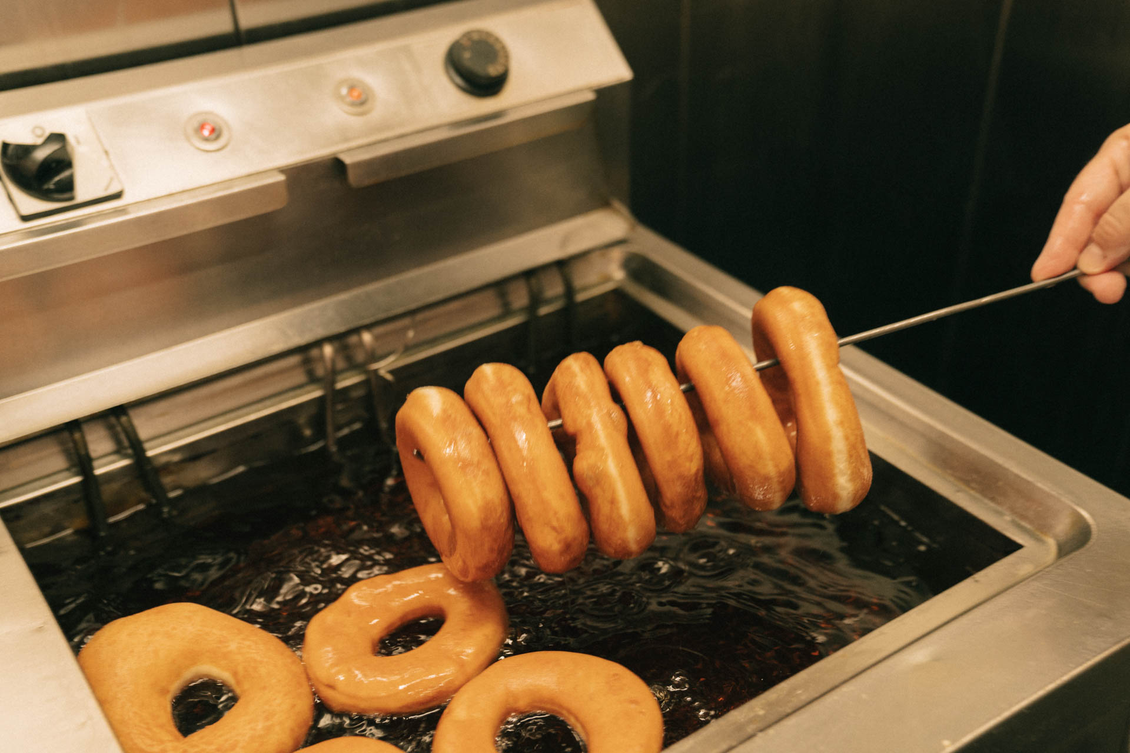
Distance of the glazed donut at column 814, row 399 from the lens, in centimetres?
56.2 cm
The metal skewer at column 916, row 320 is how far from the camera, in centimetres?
60.2 cm
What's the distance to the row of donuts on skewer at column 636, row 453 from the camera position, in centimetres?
59.8 cm
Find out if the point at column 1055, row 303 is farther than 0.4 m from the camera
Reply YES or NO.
YES
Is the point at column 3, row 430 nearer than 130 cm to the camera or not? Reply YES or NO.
YES
